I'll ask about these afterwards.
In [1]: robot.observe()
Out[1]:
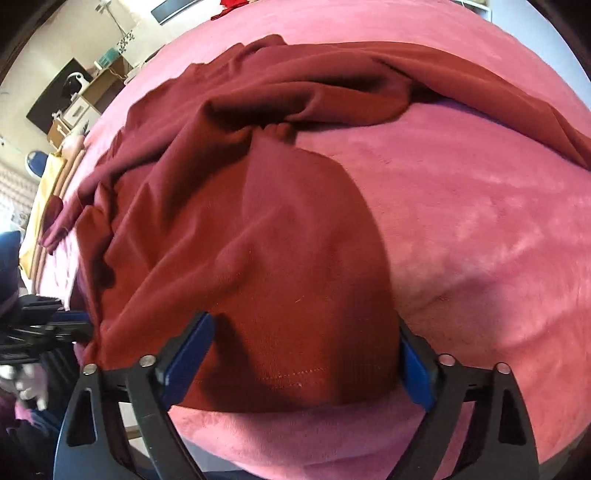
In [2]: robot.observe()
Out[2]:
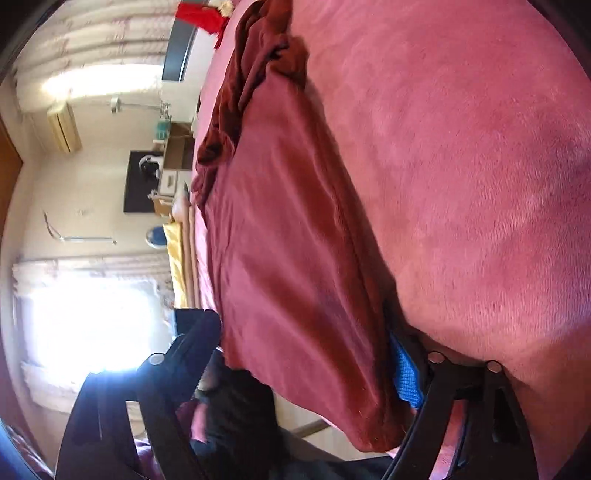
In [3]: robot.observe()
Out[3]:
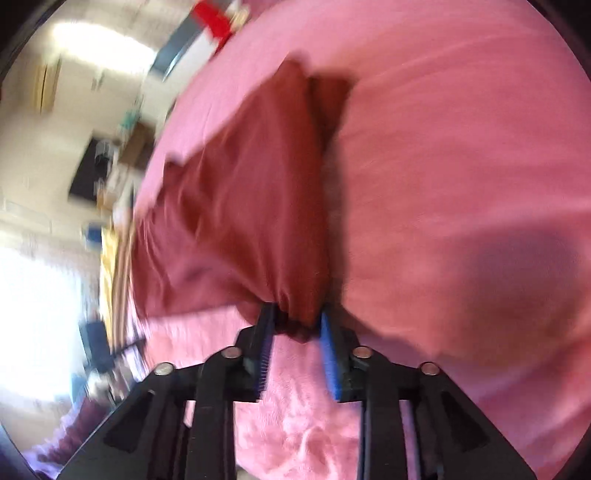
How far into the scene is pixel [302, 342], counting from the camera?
It's roughly 14.4 cm from the lens.

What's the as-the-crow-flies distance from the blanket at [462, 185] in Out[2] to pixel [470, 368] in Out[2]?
It comes to 7.5 cm.

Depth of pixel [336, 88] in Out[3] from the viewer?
The camera is 17.3 cm from pixel [336, 88] in Out[3].

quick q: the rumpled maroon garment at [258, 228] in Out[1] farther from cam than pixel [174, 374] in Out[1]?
Yes.

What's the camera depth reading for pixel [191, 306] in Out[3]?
It's roughly 23.4 cm from the lens.

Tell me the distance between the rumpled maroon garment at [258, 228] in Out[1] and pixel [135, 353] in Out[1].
About 10.7 cm.

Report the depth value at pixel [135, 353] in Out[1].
It's 10.1 cm away.

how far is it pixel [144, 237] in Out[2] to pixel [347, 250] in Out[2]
It comes to 250.0 cm.

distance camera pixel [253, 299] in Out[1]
Looks like 10.5 cm.

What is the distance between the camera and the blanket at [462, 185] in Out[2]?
It's roughly 7.1 cm from the lens.

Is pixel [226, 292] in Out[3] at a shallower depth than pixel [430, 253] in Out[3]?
No.

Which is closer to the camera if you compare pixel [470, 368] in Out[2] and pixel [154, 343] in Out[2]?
Pixel [470, 368] in Out[2].

